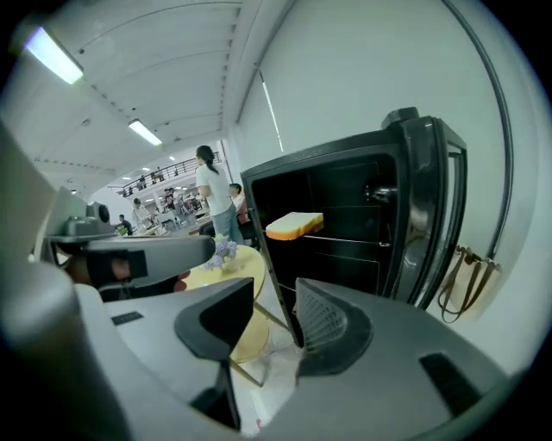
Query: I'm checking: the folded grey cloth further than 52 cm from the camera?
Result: I don't see a folded grey cloth.
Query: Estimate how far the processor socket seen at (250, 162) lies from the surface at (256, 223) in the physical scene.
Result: I'd need a view that shows the processor socket, and this one doesn't.
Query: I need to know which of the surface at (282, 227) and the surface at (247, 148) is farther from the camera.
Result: the surface at (247, 148)
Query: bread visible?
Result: yes
